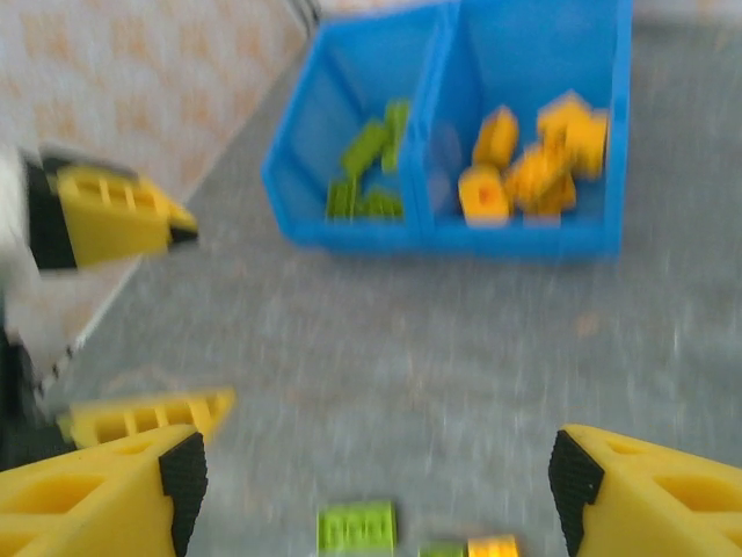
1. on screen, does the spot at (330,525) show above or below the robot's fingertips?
below
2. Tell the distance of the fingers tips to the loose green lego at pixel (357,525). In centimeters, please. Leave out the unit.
30.0
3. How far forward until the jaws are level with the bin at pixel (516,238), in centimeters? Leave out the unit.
26.6
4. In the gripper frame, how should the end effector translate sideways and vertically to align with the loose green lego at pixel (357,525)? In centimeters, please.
1.4 left and 25.4 down
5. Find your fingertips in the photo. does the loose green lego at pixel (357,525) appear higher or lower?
lower
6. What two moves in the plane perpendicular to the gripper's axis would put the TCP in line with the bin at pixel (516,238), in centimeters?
11.1 right and 5.8 down
